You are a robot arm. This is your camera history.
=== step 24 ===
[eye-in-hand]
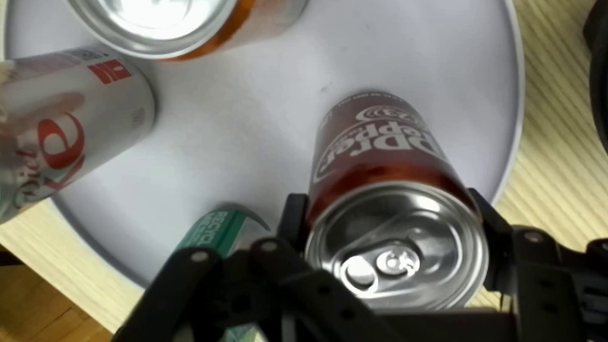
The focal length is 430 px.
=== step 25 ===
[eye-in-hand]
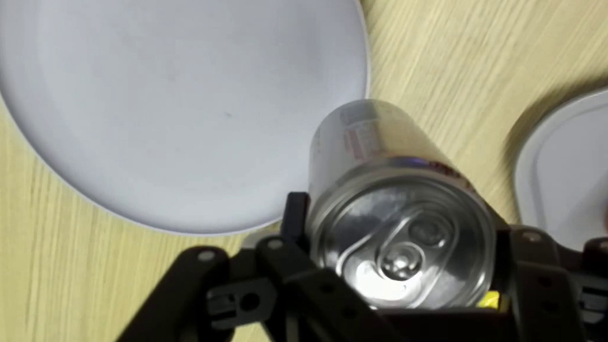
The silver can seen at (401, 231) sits 13 centimeters from the camera.
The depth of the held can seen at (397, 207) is 13 centimeters.
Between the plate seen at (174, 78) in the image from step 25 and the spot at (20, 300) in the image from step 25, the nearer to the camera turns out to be the plate seen at (174, 78) in the image from step 25.
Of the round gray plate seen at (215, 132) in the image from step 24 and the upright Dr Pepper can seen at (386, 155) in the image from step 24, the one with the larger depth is the round gray plate.
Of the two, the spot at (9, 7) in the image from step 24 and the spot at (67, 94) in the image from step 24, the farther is the spot at (9, 7) in the image from step 24.
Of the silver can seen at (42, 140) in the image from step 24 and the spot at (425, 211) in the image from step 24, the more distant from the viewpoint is the silver can seen at (42, 140) in the image from step 24.
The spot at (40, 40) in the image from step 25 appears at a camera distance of 30 centimeters.
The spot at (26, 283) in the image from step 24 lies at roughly 133 centimeters from the camera.
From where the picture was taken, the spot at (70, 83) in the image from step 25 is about 31 centimeters away.
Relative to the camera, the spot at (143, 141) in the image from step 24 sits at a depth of 24 centimeters.
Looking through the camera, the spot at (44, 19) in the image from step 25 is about 29 centimeters away.
